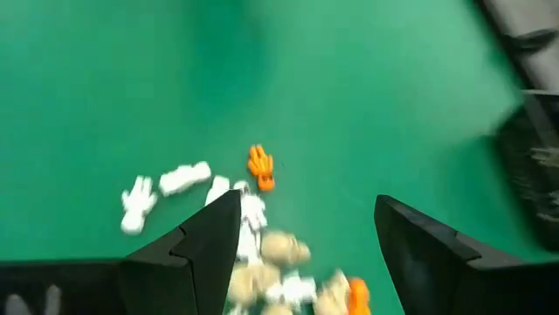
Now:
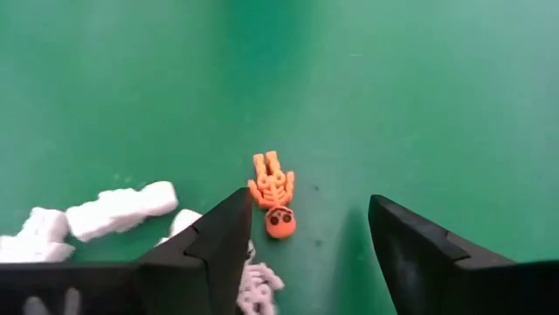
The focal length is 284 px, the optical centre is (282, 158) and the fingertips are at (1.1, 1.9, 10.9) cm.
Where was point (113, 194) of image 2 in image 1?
[182, 168]
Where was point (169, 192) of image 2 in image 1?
[206, 169]
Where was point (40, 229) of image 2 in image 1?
[143, 189]
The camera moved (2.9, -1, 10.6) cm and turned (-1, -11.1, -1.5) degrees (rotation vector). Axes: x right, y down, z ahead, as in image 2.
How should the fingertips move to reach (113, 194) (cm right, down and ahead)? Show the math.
Match in image 1: (182, 168)
Lens distortion: small
With the camera's turn undone = (182, 168) rotated by (1, 11.1, 1.5) degrees = (240, 161)
Parallax in x = 240 - 113 = 127 px
Pixels from centre = 240 - 282 = -42 px
Depth = (focal length * move right - pixels from centre * move ahead) / parallax = (284 * 2.9 - (-42) * 10.6) / 127 = (823.6 - (-445.2)) / 127 = 1268.8 / 127 = 10.0 cm
Right of the camera = (x - centre x) * depth / focal length = (113 - 282) * 10.0 / 284 = -6.0 cm
Down from the camera = (y - centre y) * depth / focal length = (194 - 158) * 10.0 / 284 = 1.3 cm
From the fingertips = (right, down, depth) - fingertips = (-6.0, 1.3, 10.0) - (1.1, 1.9, 10.9) = (-7.1, -0.6, -0.9) cm
Would closing now pinch that exact spot? no
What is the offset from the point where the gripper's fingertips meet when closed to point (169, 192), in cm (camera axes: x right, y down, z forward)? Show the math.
Match in image 1: (206, 169)
Lens distortion: small
With the camera's turn undone = (206, 169) rotated by (1, 11.1, 1.5) degrees = (263, 163)
Parallax in x = 263 - 169 = 94 px
Pixels from centre = 263 - 282 = -19 px
Depth = (focal length * move right - pixels from centre * move ahead) / parallax = (284 * 2.9 - (-19) * 10.6) / 94 = (823.6 - (-201.4)) / 94 = 1025 / 94 = 10.9 cm
Right of the camera = (x - centre x) * depth / focal length = (169 - 282) * 10.9 / 284 = -4.3 cm
Down from the camera = (y - centre y) * depth / focal length = (192 - 158) * 10.9 / 284 = 1.3 cm
From the fingertips = (right, down, depth) - fingertips = (-4.3, 1.3, 10.9) - (1.1, 1.9, 10.9) = (-5.4, -0.6, 0.0) cm
Would closing now pinch that exact spot? no
